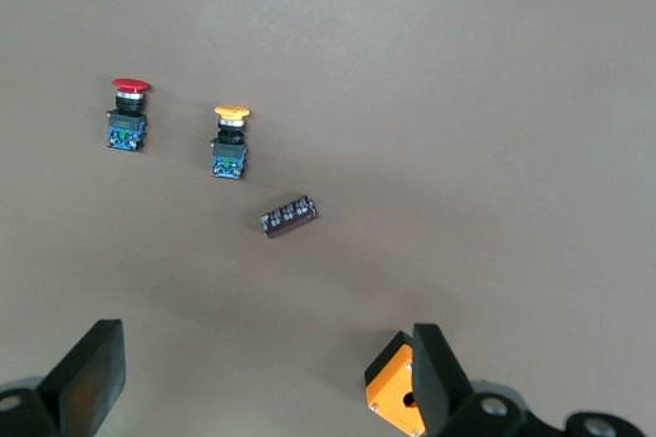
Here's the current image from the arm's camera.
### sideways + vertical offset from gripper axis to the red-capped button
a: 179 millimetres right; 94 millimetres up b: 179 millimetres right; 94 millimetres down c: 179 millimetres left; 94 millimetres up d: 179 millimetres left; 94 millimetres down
c

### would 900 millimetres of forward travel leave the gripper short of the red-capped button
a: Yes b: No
b

